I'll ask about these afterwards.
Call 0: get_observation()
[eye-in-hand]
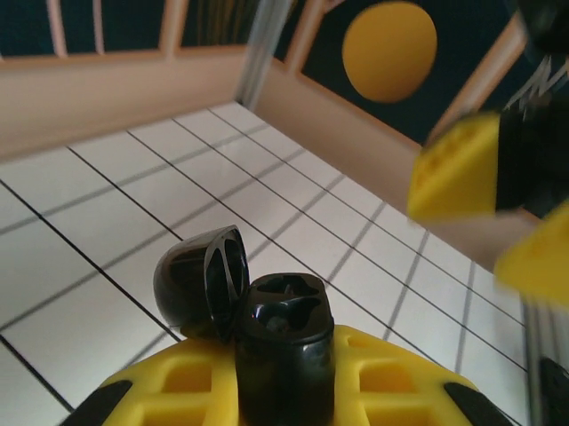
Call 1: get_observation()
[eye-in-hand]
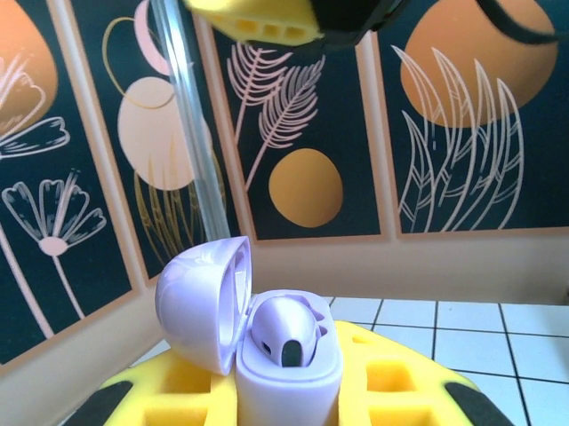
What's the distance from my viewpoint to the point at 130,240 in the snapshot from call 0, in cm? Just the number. 41.6
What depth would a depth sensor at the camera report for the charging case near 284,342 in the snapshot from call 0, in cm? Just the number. 6.4
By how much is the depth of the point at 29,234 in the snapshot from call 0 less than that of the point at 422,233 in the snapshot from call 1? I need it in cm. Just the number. 33.3
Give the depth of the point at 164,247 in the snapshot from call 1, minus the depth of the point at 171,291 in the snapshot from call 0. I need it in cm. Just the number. 69.7
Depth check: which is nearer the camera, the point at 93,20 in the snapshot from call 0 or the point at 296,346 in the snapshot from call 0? point at 296,346 in the snapshot from call 0
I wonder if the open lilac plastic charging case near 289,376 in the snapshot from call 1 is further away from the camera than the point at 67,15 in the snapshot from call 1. no
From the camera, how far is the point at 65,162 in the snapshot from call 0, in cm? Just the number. 46.8
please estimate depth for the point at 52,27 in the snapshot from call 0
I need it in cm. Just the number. 41.6
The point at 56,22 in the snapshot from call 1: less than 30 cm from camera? no
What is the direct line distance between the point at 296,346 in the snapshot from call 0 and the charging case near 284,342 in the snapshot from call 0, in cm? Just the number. 0.2
